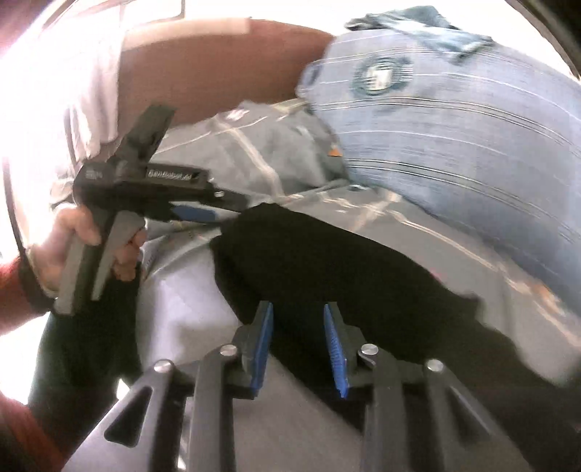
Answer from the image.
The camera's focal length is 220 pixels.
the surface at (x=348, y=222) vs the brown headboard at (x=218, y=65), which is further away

brown headboard at (x=218, y=65)

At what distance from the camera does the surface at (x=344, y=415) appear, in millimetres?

123

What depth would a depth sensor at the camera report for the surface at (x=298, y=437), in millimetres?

112

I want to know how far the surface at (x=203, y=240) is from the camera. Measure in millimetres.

315

